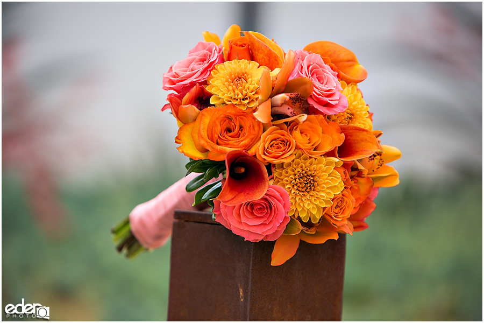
1. How wide must the gripper open to fit around the yellow dahlia at <309, 184>? Tell me briefly.
Around 6.6 cm, I'd say.
2. How wide must the gripper open to fit around the bridal bouquet? Tell me briefly.
Around 26.2 cm, I'd say.
3. Next: the orange petal at <340, 60> or the orange rose at <220, 133>, which is closer to the camera? Tell me briefly.
It looks like the orange rose is nearer.
4. Along whichever side is longest, how long is the pink rose at <257, 216>? Tell me briefly.
Roughly 6.7 cm.
